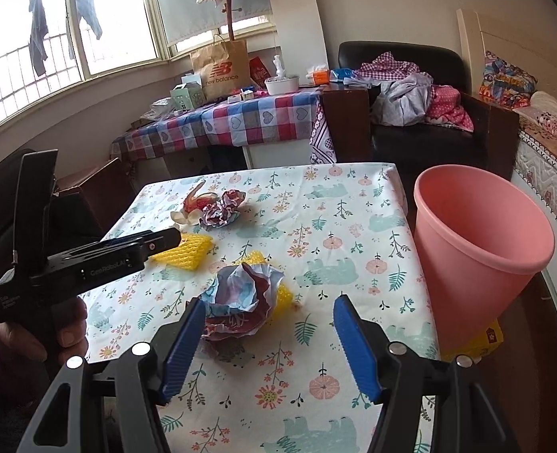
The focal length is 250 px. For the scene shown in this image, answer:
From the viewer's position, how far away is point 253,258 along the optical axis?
264 millimetres

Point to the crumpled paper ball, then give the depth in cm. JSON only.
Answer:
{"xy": [242, 297], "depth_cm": 21.0}

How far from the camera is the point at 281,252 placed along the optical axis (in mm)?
287

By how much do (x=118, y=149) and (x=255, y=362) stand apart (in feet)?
5.266

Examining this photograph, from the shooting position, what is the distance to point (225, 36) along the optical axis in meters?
1.377

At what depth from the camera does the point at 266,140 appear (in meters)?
1.065

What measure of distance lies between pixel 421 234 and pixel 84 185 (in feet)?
2.616

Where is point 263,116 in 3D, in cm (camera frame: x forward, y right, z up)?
(99.4, -6.3, 48.1)

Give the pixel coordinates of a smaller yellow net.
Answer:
(282, 297)

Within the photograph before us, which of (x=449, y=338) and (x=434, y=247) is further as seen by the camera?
(x=449, y=338)

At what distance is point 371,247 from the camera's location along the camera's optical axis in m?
0.266

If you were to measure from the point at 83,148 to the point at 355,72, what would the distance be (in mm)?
1607

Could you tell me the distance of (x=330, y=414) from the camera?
0.444ft

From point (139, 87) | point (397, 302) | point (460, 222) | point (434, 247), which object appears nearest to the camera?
point (397, 302)

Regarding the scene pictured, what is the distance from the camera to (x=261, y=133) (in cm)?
104.6

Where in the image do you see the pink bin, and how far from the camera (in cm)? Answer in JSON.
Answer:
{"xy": [480, 253], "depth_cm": 17.3}

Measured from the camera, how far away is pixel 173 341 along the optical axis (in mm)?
78

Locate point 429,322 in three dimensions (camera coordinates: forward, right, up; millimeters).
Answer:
(169, 129, -80)

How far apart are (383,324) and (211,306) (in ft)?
0.495

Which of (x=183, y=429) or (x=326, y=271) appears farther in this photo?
(x=326, y=271)
